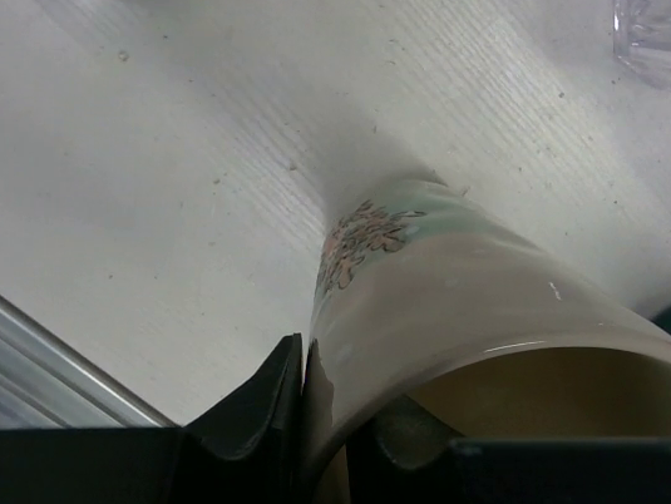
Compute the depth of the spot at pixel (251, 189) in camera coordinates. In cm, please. 22.6 cm.
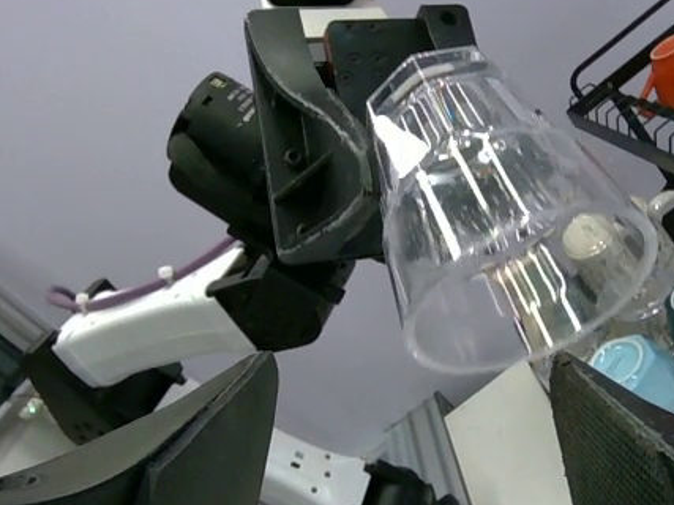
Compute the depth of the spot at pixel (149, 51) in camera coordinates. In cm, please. 69.8 cm.
